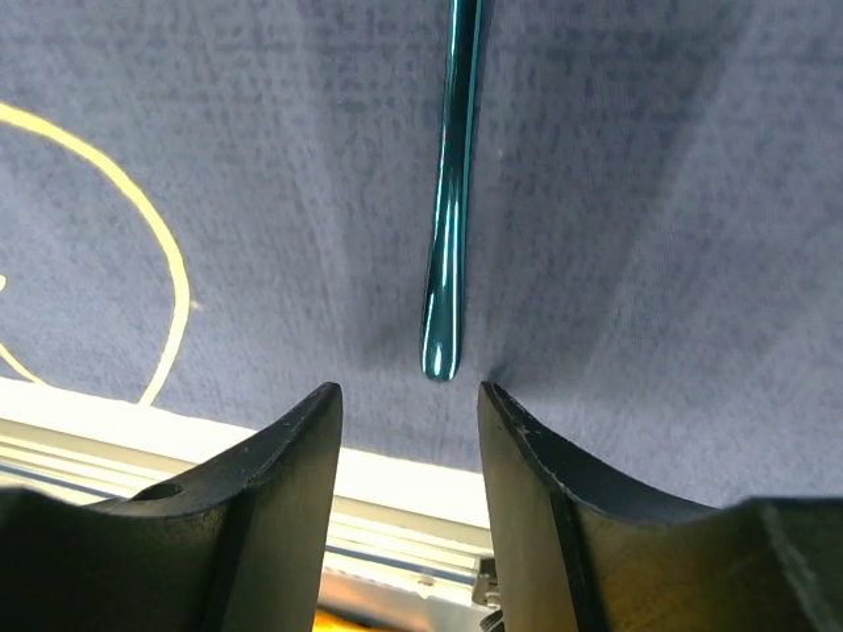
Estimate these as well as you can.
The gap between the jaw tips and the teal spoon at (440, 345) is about 0.021 m.
